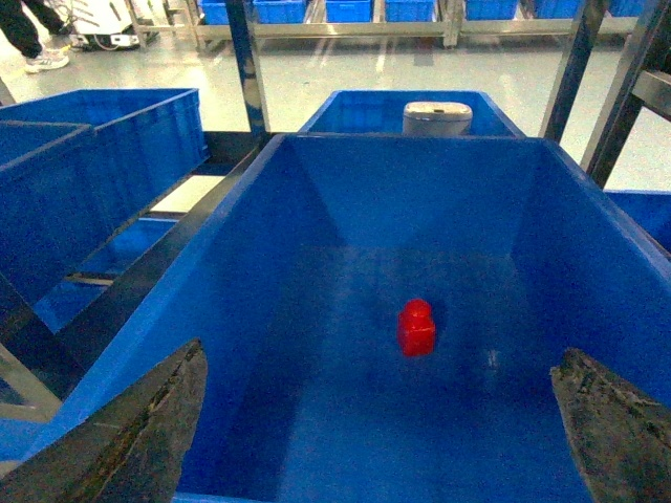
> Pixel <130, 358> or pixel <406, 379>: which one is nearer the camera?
Pixel <130, 358>
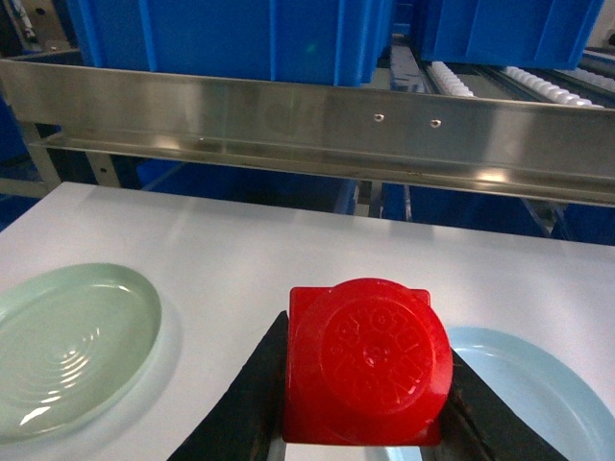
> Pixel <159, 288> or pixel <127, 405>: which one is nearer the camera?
Pixel <127, 405>
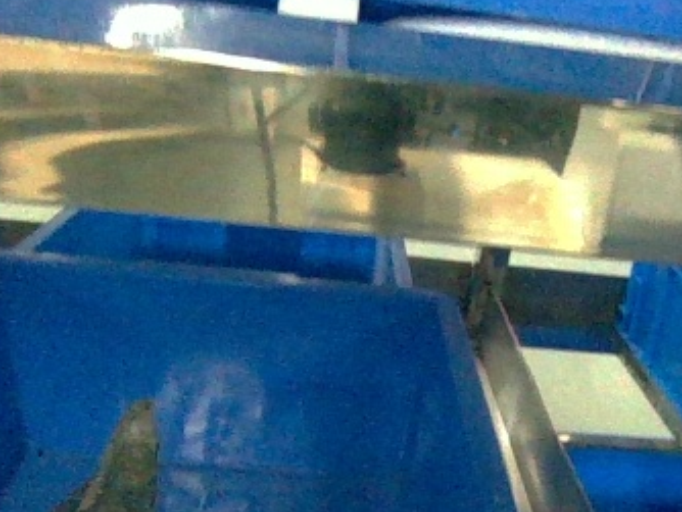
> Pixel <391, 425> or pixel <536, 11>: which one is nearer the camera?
Pixel <536, 11>
